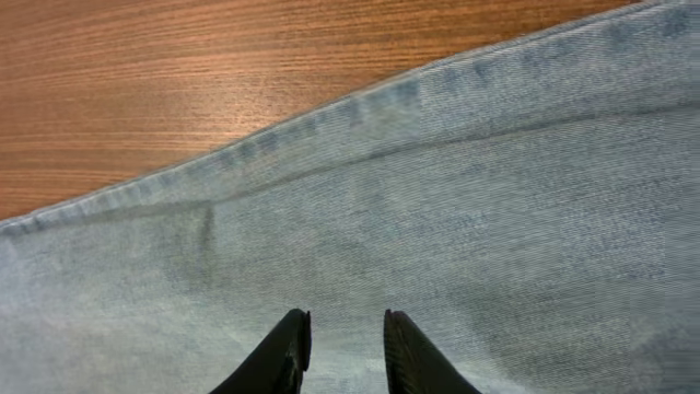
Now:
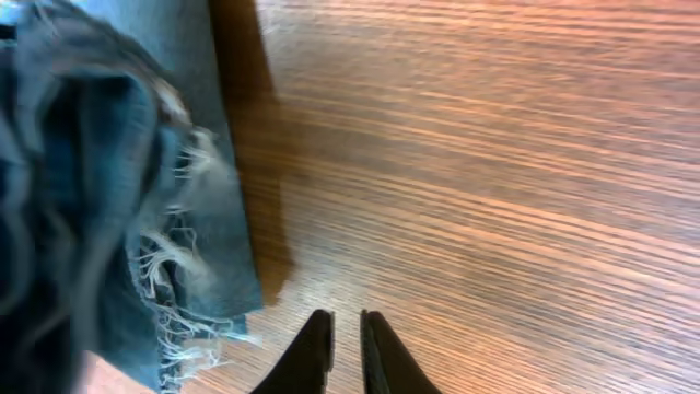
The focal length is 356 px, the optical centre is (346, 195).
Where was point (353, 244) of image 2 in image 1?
[253, 243]
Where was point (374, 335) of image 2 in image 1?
on the gripper
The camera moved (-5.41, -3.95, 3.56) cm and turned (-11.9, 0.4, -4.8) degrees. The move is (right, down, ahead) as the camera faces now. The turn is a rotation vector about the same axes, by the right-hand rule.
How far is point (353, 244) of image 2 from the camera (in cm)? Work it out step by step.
Match in image 1: (253, 243)
Lens distortion: small
Without the rotation = (253, 243) rotated by (11.9, -0.4, 4.8) degrees = (250, 161)
Disparity in x = 250 − 353 = -103 px
Pixels from centre = 250 − 346 = -96 px
Depth = (focal length × move right − pixels from centre × move ahead) ÷ disparity = (356 × (-5.41) − (-96) × 3.56) ÷ (-103) = (-1925.96 − (-341.76)) ÷ (-103) = -1584.2 ÷ (-103) = 15.4 cm
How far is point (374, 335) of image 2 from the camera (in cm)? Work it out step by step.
Match in image 1: it moves with the camera, so can't triangulate
Estimated depth ≈ 7.5 cm
